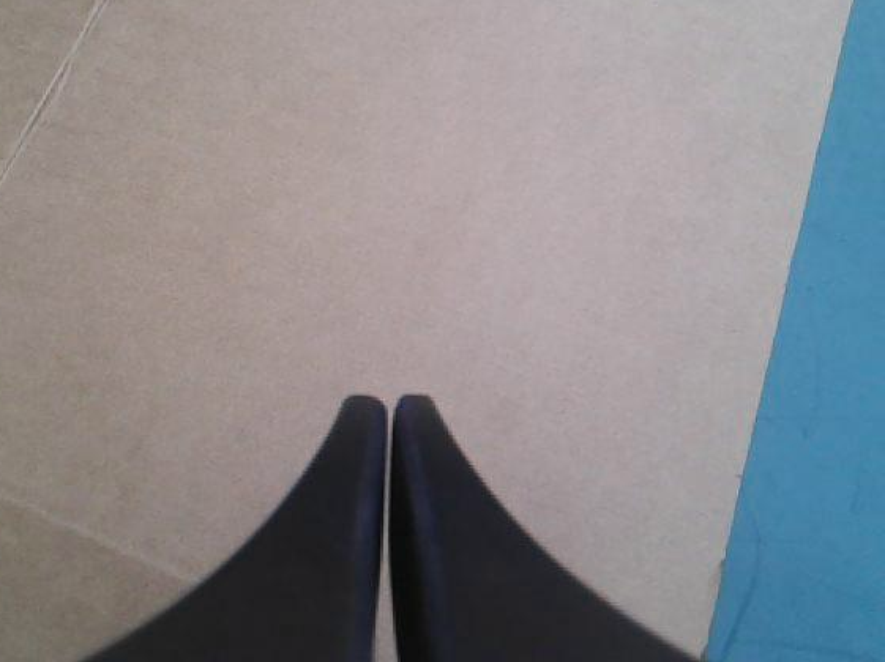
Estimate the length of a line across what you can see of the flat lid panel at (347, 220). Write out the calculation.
Real size: about 28.0 cm
Edge pixels: (11, 173), (783, 281)
Size in pixels = sqrt((783 - 11)^2 + (281 - 173)^2) = 780 px
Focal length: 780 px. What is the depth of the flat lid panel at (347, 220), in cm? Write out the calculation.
Distance from the camera = focal length * real size / size in pixels = 780 * 28.0 / 780 = 28.0 cm
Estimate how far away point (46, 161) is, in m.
0.30
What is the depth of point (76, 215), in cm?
29.3
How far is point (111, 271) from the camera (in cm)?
28.3
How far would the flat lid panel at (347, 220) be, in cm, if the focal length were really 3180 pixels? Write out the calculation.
Distance from the camera = focal length * real size / size in pixels = 3180 * 28.0 / 780 = 114.2 cm
